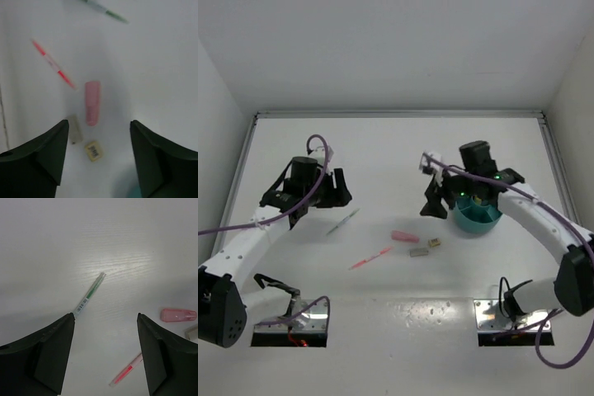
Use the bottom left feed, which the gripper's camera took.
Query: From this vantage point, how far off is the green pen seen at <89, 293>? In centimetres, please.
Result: 27.8cm
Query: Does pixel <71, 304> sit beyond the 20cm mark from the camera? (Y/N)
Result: Y
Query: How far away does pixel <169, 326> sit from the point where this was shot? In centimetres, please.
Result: 32.4cm
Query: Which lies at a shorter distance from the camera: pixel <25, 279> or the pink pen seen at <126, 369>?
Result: pixel <25, 279>
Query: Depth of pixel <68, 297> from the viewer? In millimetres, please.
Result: 272mm
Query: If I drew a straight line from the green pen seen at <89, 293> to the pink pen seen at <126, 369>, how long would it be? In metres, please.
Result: 0.164m
